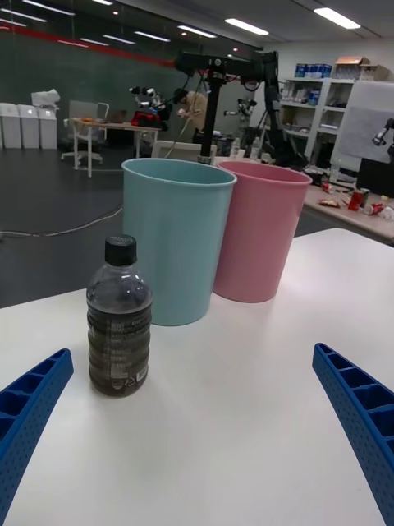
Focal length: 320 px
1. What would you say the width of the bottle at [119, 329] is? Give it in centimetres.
I'd estimate 6.5 cm.
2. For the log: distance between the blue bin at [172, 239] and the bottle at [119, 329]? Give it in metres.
I get 0.150 m.
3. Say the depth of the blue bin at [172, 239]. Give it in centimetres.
42.5 cm from the camera.
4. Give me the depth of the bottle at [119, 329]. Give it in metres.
Estimated at 0.320 m.
